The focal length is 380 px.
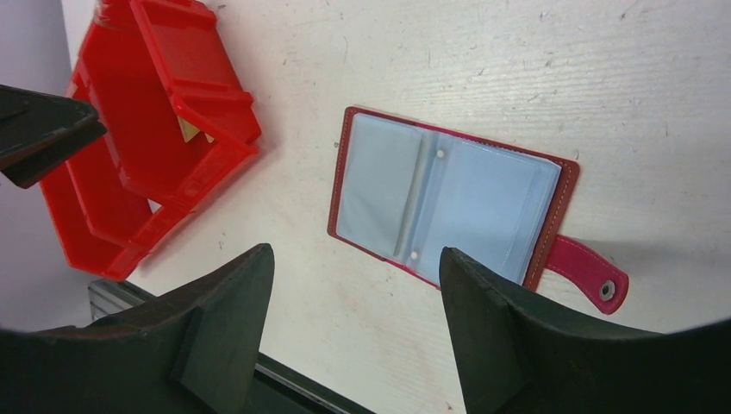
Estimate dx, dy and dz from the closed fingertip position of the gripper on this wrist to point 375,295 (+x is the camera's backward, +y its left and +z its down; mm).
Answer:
(-145, -13, 52)

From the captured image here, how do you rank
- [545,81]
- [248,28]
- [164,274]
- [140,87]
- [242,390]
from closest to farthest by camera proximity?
[242,390] → [545,81] → [248,28] → [140,87] → [164,274]

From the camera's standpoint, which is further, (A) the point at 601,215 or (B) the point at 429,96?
(B) the point at 429,96

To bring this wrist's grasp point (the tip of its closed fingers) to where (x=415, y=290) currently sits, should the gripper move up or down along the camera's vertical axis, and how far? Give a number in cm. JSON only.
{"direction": "down", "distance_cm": 4.3}

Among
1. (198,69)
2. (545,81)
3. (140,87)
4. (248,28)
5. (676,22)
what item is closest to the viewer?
(676,22)

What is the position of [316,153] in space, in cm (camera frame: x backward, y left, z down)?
(-30.6, 3.7, -4.3)

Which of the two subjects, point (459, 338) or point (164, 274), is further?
point (164, 274)

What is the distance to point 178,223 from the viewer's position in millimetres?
401

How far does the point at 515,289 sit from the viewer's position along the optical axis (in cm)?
9.7

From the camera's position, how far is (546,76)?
0.658ft

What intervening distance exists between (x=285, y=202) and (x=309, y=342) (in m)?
0.134

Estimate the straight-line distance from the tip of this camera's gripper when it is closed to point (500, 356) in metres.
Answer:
0.075

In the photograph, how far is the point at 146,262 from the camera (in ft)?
1.745

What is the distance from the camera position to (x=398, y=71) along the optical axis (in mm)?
251

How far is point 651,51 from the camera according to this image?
174mm

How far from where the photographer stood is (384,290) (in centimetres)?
28.8

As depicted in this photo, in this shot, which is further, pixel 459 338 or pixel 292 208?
pixel 292 208

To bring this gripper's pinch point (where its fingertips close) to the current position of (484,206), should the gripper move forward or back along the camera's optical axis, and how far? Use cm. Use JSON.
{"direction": "forward", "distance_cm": 7.7}

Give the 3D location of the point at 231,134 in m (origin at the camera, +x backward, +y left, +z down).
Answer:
(-0.307, 0.108, -0.059)

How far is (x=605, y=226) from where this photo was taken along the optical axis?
0.642 ft

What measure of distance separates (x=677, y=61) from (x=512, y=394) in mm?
179

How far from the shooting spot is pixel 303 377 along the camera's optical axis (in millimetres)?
364

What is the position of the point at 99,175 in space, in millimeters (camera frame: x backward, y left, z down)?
(-432, 307, -36)

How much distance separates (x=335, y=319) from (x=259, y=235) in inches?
4.47

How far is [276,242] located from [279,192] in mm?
49

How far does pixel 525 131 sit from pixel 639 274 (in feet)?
0.311

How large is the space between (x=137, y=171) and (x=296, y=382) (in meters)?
0.254
